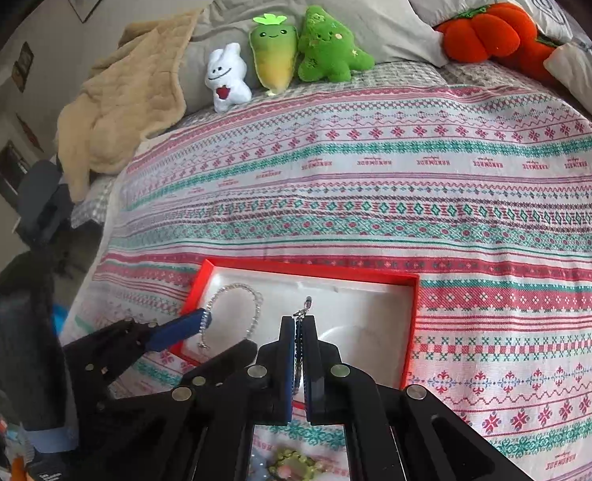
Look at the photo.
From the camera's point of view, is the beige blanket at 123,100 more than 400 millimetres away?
Yes
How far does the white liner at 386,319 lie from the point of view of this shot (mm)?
About 145 millimetres
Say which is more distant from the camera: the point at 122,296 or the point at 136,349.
The point at 122,296
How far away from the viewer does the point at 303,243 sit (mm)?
About 236 millimetres
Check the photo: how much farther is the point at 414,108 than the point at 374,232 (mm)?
About 60 millimetres
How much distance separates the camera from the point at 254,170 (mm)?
About 350 millimetres
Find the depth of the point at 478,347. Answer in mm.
About 131 millimetres
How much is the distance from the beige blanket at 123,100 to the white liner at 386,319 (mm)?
About 1035 millimetres
